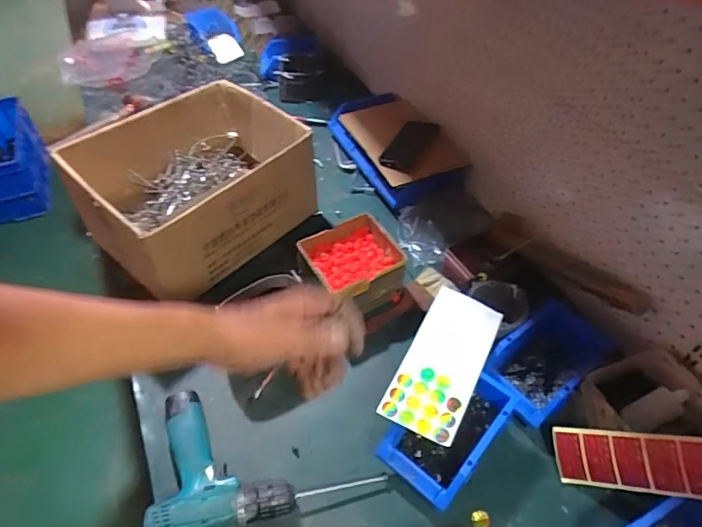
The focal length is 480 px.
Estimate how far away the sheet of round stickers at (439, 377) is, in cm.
70.4
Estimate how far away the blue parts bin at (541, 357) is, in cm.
74.4
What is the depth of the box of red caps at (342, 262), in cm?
85.1
